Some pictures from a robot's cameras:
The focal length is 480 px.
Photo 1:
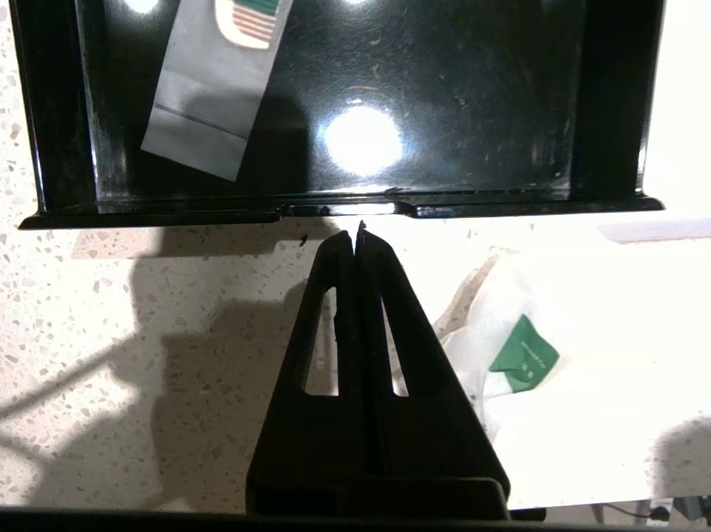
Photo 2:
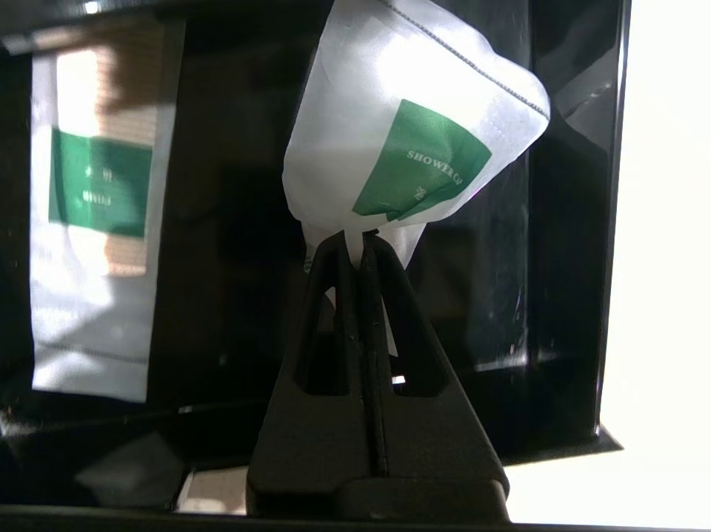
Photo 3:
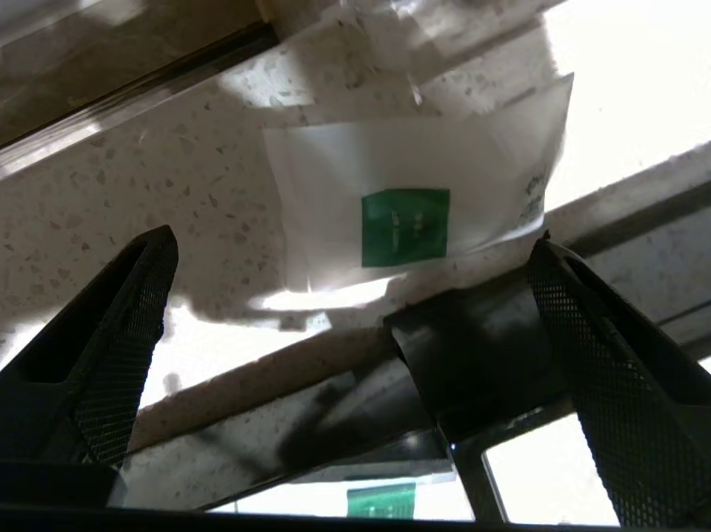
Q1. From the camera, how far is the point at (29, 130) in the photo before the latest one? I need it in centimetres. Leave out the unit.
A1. 13.1

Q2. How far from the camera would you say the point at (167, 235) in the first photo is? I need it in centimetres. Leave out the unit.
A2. 20.2

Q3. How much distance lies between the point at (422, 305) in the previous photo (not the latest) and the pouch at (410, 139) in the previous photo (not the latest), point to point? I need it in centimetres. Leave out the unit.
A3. 7.0

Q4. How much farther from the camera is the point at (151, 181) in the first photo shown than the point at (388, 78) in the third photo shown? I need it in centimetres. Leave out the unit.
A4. 3.5

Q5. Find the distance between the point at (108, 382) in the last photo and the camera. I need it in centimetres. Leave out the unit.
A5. 8.6

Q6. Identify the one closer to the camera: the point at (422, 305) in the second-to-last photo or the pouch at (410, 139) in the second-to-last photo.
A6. pouch at (410, 139) in the second-to-last photo

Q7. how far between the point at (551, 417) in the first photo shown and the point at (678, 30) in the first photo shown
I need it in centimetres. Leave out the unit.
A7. 17.8

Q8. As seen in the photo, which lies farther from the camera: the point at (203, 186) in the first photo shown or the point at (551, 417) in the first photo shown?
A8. point at (551, 417) in the first photo shown

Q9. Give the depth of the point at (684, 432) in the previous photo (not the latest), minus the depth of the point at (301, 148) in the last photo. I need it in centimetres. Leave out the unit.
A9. 7.5

